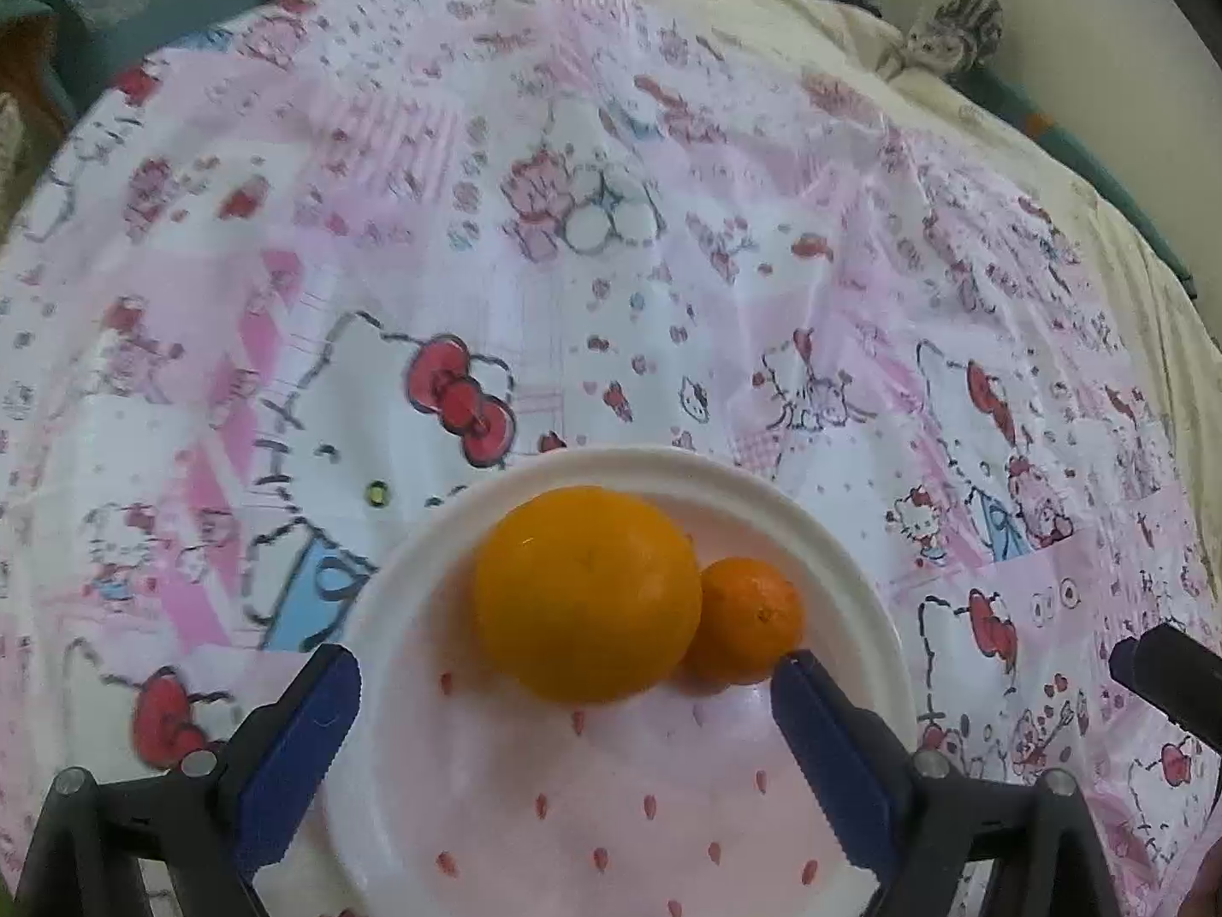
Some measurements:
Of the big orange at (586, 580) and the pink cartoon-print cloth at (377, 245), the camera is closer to the big orange.
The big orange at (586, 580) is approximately six centimetres in width.
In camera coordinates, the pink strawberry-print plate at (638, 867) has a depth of fourteen centimetres.
